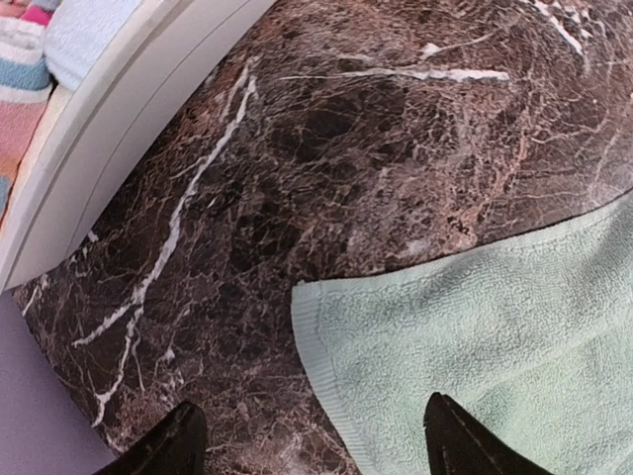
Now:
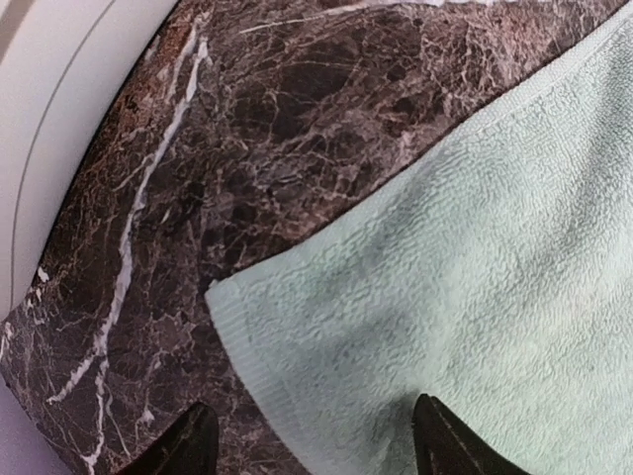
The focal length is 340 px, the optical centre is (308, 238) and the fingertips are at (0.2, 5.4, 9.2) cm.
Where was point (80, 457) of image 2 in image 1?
[93, 396]
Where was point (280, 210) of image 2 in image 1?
[295, 208]
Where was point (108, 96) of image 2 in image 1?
[175, 108]
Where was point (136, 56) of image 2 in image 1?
[201, 81]
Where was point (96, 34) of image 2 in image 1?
[181, 67]
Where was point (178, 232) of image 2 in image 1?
[220, 215]
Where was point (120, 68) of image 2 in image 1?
[188, 89]
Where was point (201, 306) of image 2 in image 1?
[230, 269]
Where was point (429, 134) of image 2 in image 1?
[400, 170]
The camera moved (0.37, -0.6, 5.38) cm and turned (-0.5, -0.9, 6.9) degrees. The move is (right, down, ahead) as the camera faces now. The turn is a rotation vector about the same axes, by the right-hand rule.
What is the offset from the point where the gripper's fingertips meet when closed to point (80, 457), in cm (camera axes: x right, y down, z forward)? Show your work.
Match in image 1: (93, 396)
Lens distortion: too large to triangulate
Depth: about 15.4 cm
Right of the camera: about -14.8 cm
Down from the camera: about 14.3 cm
From the fingertips = (right, down, depth) - fingertips = (-14.8, 14.3, 15.4) - (0.2, 5.4, 9.2) = (-15.0, 8.9, 6.2) cm
Would closing now pinch that exact spot? no
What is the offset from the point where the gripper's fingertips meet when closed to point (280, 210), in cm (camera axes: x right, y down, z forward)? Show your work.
Match in image 1: (295, 208)
Lens distortion: small
Without the rotation = (295, 208) rotated by (0.5, 0.9, -6.9) degrees = (297, 206)
Parallax in x = 297 - 280 = 17 px
Pixels from centre = 297 - 308 = -11 px
Depth = (focal length * move right - pixels from centre * move ahead) / parallax = (340 * 0.37 - (-11) * 5.38) / 17 = (125.8 - (-59.18)) / 17 = 184.98 / 17 = 10.9 cm
Right of the camera = (x - centre x) * depth / focal length = (280 - 308) * 10.9 / 340 = -0.9 cm
Down from the camera = (y - centre y) * depth / focal length = (210 - 238) * 10.9 / 340 = -0.9 cm
From the fingertips = (right, down, depth) - fingertips = (-0.9, -0.9, 10.9) - (0.2, 5.4, 9.2) = (-1.1, -6.3, 1.7) cm
Would closing now pinch that exact spot? no
